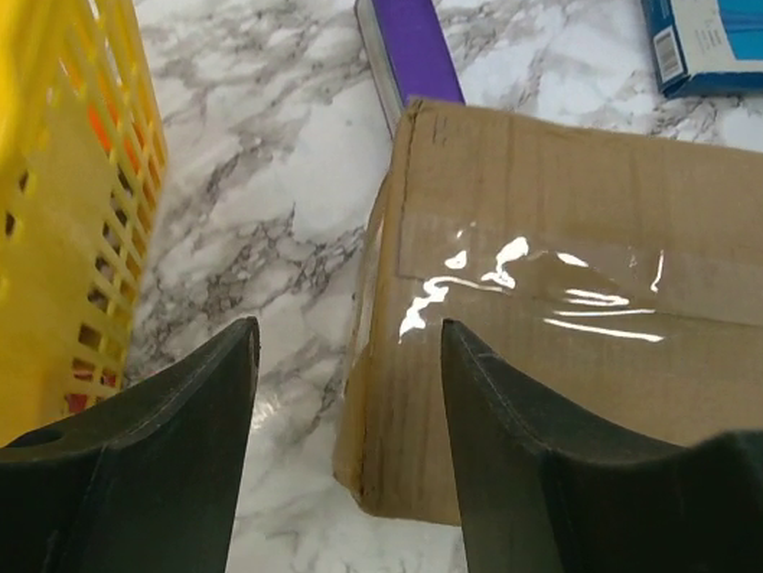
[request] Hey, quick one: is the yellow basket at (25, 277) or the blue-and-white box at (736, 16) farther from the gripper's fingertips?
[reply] the blue-and-white box
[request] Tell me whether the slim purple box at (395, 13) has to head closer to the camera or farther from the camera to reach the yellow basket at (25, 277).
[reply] closer
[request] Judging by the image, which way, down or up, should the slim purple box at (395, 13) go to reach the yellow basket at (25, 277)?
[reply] down
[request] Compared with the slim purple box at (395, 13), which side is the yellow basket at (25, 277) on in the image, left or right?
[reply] left
